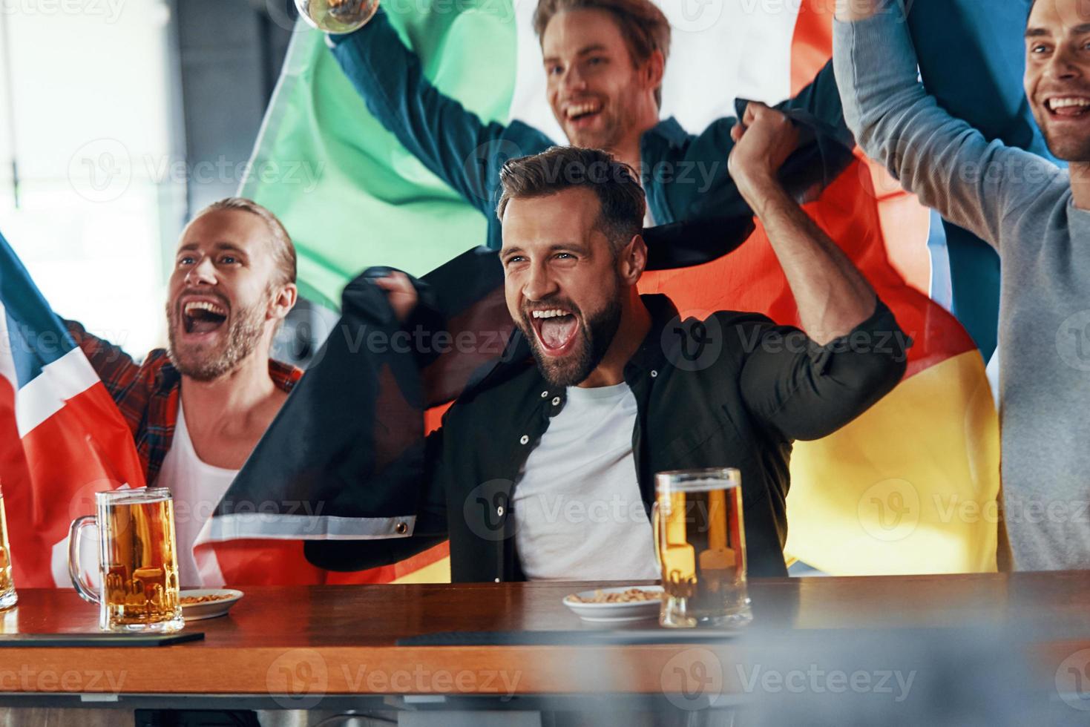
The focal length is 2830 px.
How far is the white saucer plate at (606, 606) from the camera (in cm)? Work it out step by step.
Endpoints: (563, 604), (661, 597)
Physical size ≈ 9.8 cm
Size in the image = √((661 − 563)² + (604 − 597)²) = 98 px
Depth = focal length × physical size ÷ size in the image = 2830 × 9.8 ÷ 98 = 283.0 cm
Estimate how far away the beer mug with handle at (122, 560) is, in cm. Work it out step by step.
Endpoints: (126, 489), (126, 631)
Physical size ≈ 14.6 cm
Size in the image = 631 − 489 = 142 px
Depth = focal length × physical size ÷ size in the image = 2830 × 14.6 ÷ 142 = 291.0 cm
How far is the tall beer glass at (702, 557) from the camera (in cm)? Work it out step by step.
Endpoints: (695, 471), (706, 627)
Physical size ≈ 15.4 cm
Size in the image = √((706 − 695)² + (627 − 471)²) = 156 px
Depth = focal length × physical size ÷ size in the image = 2830 × 15.4 ÷ 156 = 279.4 cm
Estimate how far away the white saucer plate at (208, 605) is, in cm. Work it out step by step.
Endpoints: (179, 600), (244, 595)
Physical size ≈ 6.8 cm
Size in the image = √((244 − 179)² + (600 − 595)²) = 65 px
Depth = focal length × physical size ÷ size in the image = 2830 × 6.8 ÷ 65 = 296.1 cm
